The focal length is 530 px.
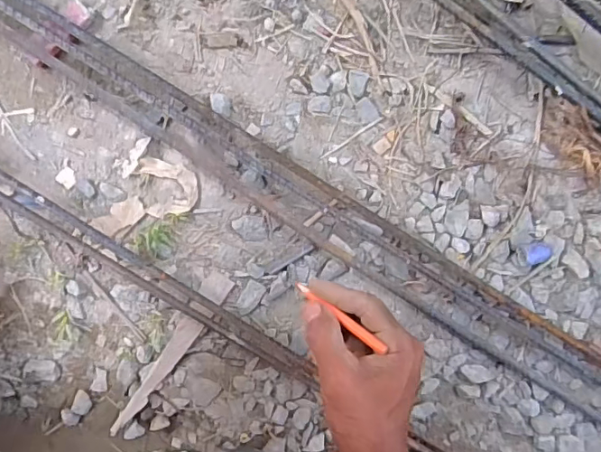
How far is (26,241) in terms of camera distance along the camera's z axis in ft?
1.615

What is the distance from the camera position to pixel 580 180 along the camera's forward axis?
50.5 cm

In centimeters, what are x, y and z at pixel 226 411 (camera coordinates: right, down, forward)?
(-7.3, 18.5, 51.5)

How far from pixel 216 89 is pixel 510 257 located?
32.3 centimetres

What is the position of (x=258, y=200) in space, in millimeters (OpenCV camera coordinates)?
(-38, -23, 479)

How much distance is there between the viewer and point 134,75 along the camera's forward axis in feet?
1.537

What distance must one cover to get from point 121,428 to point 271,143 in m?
0.314

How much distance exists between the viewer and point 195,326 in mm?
500

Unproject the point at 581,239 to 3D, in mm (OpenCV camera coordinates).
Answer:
(274, 13, 515)

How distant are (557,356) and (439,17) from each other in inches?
13.41

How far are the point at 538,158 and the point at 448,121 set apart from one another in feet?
0.308

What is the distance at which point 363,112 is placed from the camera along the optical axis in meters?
0.501

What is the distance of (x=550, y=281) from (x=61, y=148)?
1.586ft

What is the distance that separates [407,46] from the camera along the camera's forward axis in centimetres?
49.6

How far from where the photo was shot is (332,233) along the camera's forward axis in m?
0.509

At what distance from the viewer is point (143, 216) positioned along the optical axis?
1.619 ft

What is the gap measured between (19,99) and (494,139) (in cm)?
44.3

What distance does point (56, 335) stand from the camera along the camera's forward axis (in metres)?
0.497
